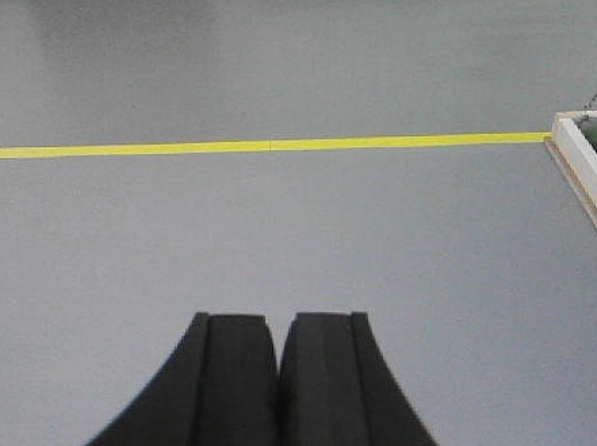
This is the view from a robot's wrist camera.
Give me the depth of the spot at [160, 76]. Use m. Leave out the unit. 2.27
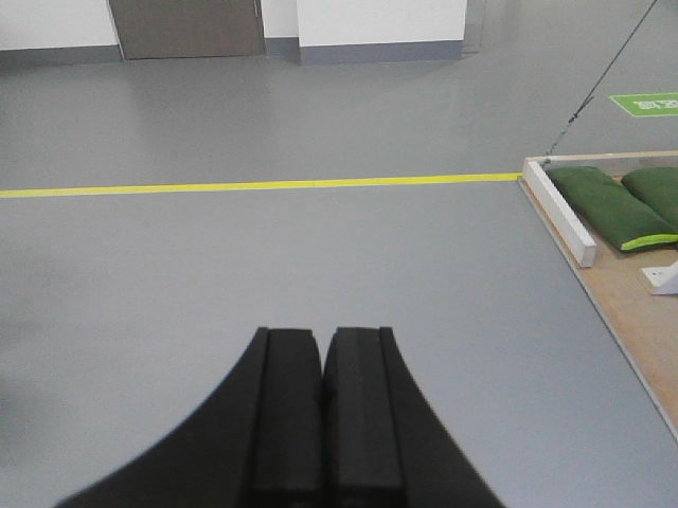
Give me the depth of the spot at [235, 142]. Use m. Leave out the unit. 2.30
